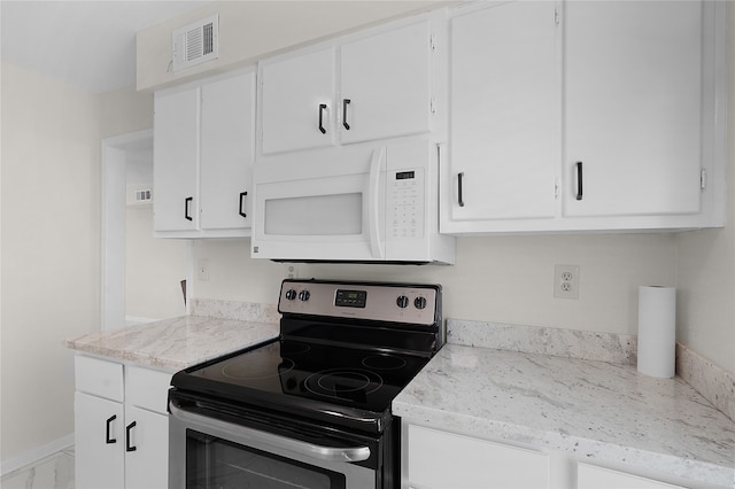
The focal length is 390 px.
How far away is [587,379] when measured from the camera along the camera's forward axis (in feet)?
4.01

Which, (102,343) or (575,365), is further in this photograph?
(102,343)

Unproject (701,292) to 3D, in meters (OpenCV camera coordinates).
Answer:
(0.99, 0.14, 1.14)

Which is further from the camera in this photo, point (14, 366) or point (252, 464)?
point (14, 366)

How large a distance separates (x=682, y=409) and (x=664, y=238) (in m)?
0.62

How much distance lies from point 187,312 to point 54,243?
45.2 inches

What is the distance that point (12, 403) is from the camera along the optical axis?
240 centimetres

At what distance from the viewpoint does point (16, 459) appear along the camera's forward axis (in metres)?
2.39

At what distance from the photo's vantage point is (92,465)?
1668 mm

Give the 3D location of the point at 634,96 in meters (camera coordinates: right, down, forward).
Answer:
(0.78, -0.43, 1.13)

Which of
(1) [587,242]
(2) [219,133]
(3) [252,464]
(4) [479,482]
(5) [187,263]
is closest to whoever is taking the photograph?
(4) [479,482]

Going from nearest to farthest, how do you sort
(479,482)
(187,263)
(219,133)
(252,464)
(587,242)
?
(479,482), (252,464), (587,242), (219,133), (187,263)

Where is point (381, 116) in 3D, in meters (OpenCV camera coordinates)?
(0.05, -0.48, 1.44)

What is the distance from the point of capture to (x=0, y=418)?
2354mm

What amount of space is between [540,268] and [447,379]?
0.62 meters

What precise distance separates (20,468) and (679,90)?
12.4 feet

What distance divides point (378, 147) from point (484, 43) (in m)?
0.50

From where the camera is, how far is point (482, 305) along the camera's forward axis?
1.61 m

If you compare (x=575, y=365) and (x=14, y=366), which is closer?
(x=575, y=365)

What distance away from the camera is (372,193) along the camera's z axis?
1.39m

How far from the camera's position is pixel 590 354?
143cm

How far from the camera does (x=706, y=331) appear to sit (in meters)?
1.10

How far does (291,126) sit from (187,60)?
716 millimetres
